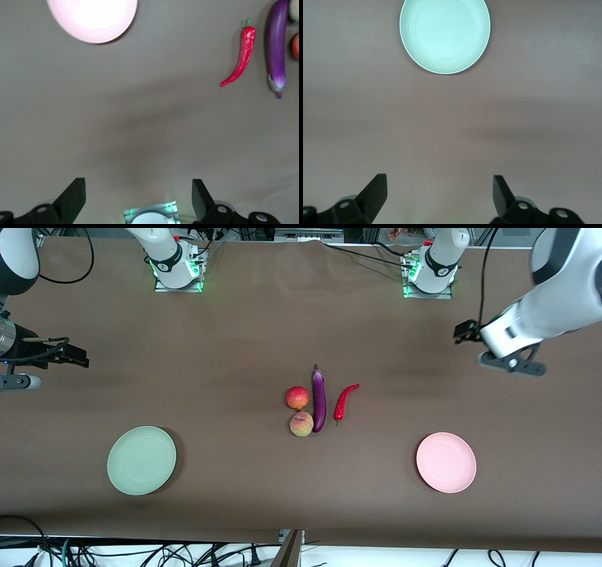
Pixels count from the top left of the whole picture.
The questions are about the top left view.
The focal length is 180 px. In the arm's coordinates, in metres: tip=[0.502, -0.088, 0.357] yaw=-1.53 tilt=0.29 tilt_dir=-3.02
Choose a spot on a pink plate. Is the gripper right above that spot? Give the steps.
Pink plate: at (93, 19)
Spot straight below the gripper: (143, 88)
Error right in the picture ≈ -0.112 m
Error up in the picture ≈ 0.174 m
Picture right, in the arm's axes = (cos(yaw), sin(yaw)) = (cos(-1.53), sin(-1.53)) = (0.041, -0.999)
Picture up, in the arm's axes = (-sin(yaw), cos(yaw)) = (0.999, 0.041)
Move = error right * picture right + error up * picture up = -0.112 * (0.041, -0.999) + 0.174 * (0.999, 0.041) = (0.169, 0.119) m
New position = tip + move = (0.502, -0.088) + (0.169, 0.119) = (0.671, 0.031) m
Distance to move = sqrt(0.169^2 + 0.119^2) = 0.207 m
Lined up (within 0.02 m)? 0.207 >= 0.02, so no
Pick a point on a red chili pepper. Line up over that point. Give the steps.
Red chili pepper: at (245, 52)
Spot straight below the gripper: (143, 88)
Error right in the picture ≈ 0.264 m
Error up in the picture ≈ 0.089 m
Picture right, in the arm's axes = (cos(yaw), sin(yaw)) = (cos(-1.53), sin(-1.53)) = (0.041, -0.999)
Picture up, in the arm's axes = (-sin(yaw), cos(yaw)) = (0.999, 0.041)
Move = error right * picture right + error up * picture up = 0.264 * (0.041, -0.999) + 0.089 * (0.999, 0.041) = (0.100, -0.260) m
New position = tip + move = (0.502, -0.088) + (0.100, -0.260) = (0.602, -0.348) m
Distance to move = sqrt(0.100^2 + (-0.260)^2) = 0.279 m
Lined up to begin with (within 0.02 m)? 0.279 >= 0.02, so no
